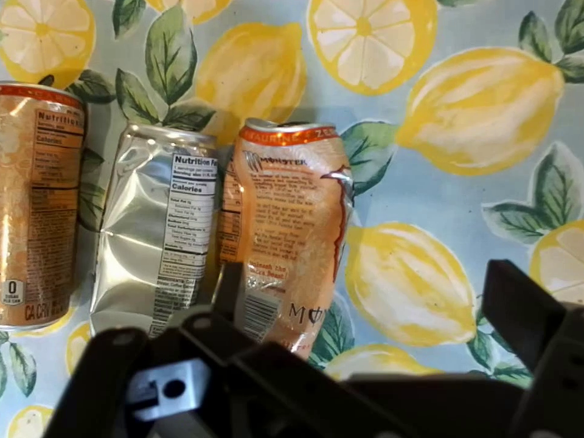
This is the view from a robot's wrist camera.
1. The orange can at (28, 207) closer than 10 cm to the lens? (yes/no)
No.
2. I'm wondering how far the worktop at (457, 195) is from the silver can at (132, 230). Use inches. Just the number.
7.7
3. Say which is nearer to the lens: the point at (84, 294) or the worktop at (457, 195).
worktop at (457, 195)
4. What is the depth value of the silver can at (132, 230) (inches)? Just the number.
10.3
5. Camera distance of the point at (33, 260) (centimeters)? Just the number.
27.9
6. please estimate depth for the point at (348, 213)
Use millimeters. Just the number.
248
